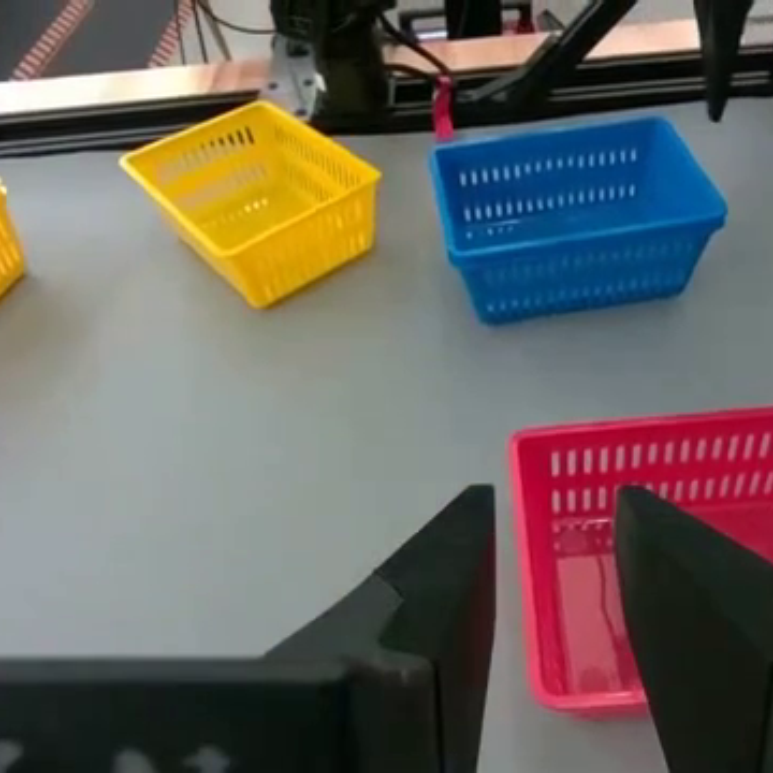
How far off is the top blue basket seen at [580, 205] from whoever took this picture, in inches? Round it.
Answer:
Maybe 18 in.
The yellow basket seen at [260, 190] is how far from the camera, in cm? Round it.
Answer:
That's 52 cm.
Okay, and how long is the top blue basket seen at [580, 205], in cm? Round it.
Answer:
That's around 17 cm.
